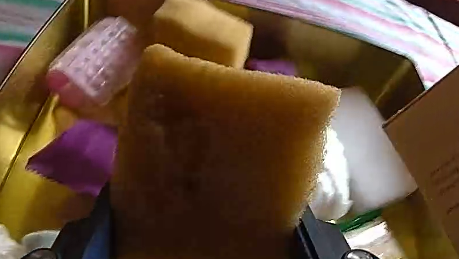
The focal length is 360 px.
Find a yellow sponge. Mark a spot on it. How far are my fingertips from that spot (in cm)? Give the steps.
Where the fingertips would meet: at (196, 186), depth ≈ 13.1 cm
Yellow sponge: at (218, 162), depth ≈ 9.1 cm
Ahead = object depth − fingertip depth = 9.1 − 13.1 = -4.0 cm
Right of the fingertips ≈ 0.6 cm
Down from the fingertips ≈ -1.7 cm
Straight-line distance = √(ahead² + right² + down²) = √((-4.0)² + 0.6² + (-1.7)²) = 4.4 cm
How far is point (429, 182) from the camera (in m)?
0.13
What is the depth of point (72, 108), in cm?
21.6
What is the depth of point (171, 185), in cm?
9.3
